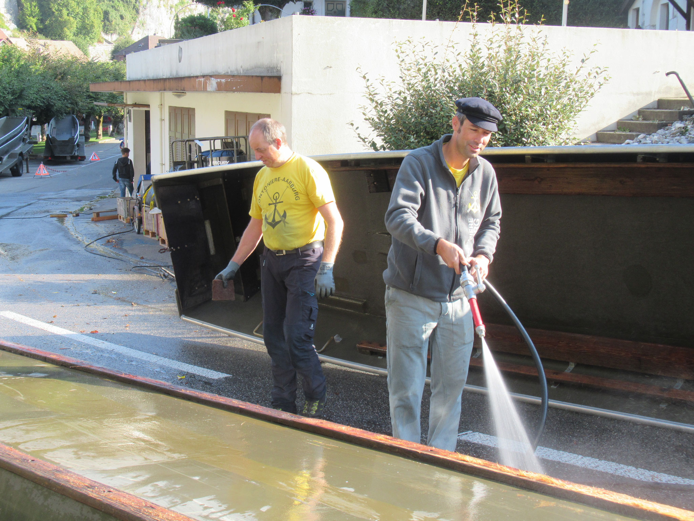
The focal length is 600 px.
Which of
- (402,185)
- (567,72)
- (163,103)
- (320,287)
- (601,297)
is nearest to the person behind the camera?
(402,185)

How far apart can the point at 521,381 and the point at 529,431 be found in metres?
0.58

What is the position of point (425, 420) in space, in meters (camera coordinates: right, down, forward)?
(0.56, 1.13, 4.23)

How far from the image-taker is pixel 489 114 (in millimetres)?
2709

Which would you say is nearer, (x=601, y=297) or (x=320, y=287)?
(x=320, y=287)

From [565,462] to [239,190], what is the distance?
4105mm

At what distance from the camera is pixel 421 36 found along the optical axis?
357 inches

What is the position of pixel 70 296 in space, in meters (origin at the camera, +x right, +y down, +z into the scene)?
(-3.62, 0.48, 7.84)

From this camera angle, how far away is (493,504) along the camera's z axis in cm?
201

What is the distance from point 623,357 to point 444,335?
217cm

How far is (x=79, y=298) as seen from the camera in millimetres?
7777

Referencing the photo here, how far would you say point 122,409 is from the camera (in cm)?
302

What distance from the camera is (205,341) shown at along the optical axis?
6129 millimetres

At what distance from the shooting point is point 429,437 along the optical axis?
310 cm

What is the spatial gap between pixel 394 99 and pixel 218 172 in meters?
2.91

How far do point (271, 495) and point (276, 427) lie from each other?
688 mm

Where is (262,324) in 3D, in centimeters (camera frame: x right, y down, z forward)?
(-80, 60, 564)

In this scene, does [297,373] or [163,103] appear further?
[163,103]

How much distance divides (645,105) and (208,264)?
24.8 ft

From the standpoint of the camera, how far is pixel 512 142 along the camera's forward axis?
6934 mm

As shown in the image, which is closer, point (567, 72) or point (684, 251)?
point (684, 251)

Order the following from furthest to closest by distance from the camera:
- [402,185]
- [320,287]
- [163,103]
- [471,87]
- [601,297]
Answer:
[163,103], [471,87], [601,297], [320,287], [402,185]

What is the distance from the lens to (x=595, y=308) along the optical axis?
4680 millimetres
